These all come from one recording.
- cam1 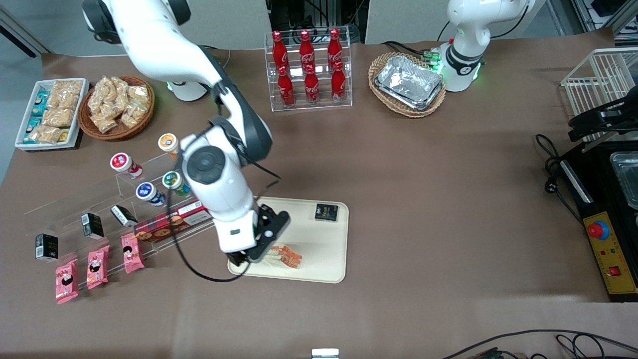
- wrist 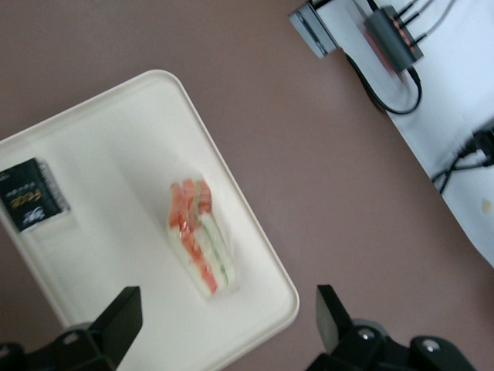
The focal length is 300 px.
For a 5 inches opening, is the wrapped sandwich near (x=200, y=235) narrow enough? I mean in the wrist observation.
yes
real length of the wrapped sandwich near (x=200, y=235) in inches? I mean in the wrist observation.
It comes to about 6.0 inches.
